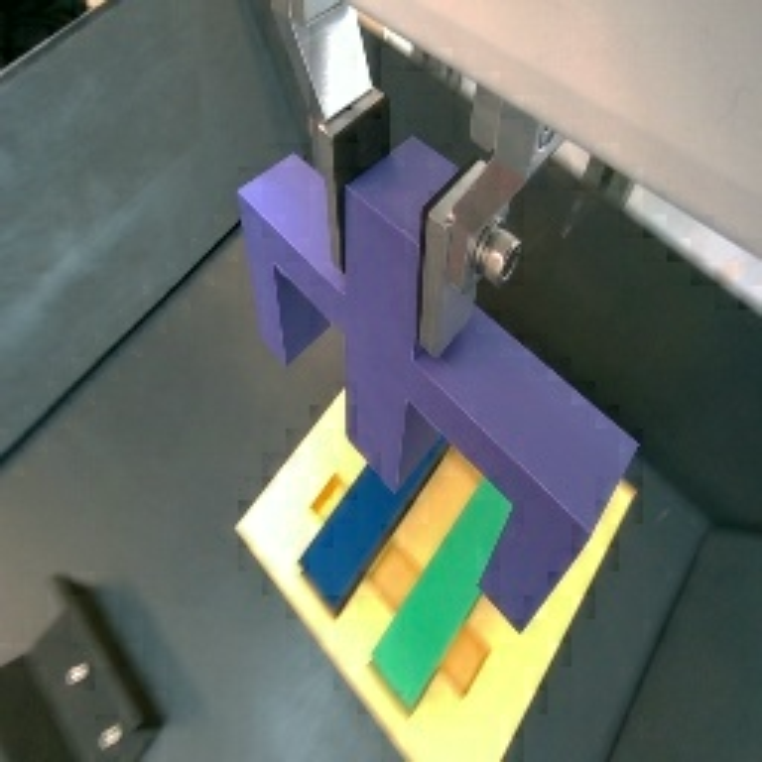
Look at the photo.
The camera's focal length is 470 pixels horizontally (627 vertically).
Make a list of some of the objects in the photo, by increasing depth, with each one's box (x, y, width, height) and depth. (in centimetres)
- green block: [372, 482, 140, 226], 31.5 cm
- yellow board: [238, 396, 396, 366], 32.6 cm
- blue block: [301, 444, 145, 169], 34.0 cm
- black metal bracket: [0, 577, 161, 185], 37.8 cm

